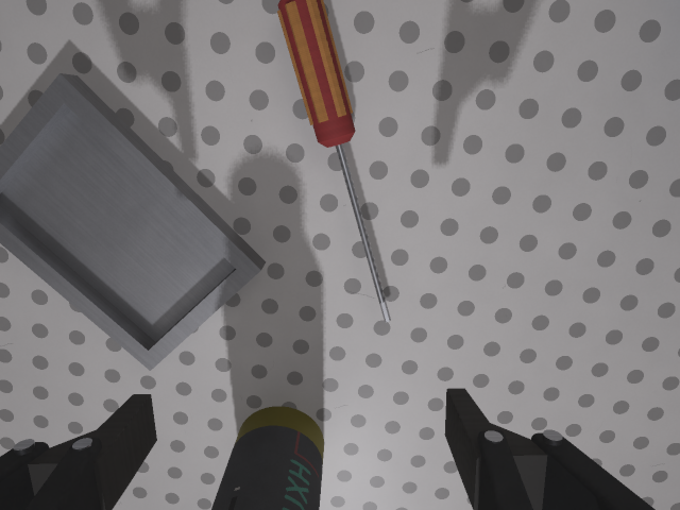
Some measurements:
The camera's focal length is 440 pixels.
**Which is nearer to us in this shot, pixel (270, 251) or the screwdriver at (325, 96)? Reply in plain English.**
Looks like the screwdriver at (325, 96).

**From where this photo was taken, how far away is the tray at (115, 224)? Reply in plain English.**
197 millimeters.

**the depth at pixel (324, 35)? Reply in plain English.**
I'd estimate 161 millimeters.

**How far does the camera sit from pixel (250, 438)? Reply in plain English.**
It's about 209 millimeters away.

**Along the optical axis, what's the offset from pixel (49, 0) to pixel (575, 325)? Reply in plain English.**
37 millimeters behind.

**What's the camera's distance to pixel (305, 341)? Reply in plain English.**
I'd say 216 millimeters.

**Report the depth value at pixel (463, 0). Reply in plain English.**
170 millimeters, roughly.

